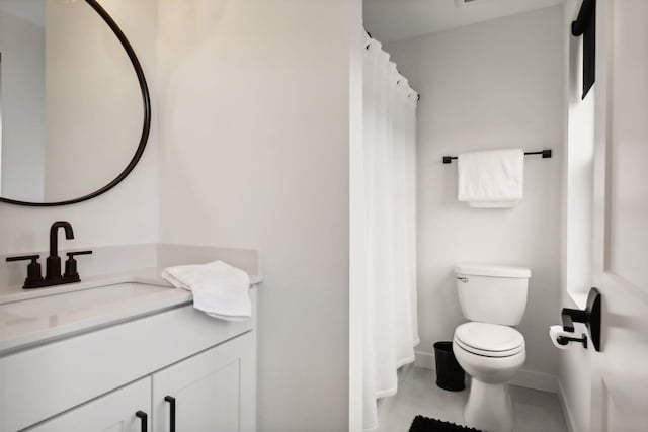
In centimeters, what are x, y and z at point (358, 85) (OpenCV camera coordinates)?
(13, -49, 128)

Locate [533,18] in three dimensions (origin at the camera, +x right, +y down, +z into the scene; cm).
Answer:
(136, -128, 223)

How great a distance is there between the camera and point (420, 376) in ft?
7.89

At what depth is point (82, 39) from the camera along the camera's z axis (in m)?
1.37

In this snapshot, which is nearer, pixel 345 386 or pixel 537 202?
pixel 345 386

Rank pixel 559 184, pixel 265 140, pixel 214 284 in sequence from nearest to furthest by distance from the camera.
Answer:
pixel 214 284 < pixel 265 140 < pixel 559 184

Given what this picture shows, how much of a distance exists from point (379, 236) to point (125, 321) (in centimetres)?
122

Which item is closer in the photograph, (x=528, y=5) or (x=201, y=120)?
(x=201, y=120)

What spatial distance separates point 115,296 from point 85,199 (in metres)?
0.42

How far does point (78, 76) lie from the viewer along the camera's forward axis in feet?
4.47

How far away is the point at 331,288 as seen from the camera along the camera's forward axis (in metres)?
1.26

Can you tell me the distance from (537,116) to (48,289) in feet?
8.85

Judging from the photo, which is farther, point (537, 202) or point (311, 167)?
point (537, 202)

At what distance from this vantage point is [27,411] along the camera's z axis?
2.45 feet

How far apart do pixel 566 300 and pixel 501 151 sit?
96 centimetres

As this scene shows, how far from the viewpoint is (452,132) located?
8.15 ft

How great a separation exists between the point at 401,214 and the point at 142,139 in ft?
4.75

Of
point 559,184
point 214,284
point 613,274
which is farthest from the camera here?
point 559,184

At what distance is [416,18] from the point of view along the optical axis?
235cm

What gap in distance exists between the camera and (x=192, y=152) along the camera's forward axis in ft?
5.08

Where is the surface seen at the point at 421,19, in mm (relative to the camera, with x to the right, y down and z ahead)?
(669, -1345, 2357)

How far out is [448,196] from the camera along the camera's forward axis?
2510 millimetres

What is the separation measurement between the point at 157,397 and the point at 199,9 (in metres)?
1.52
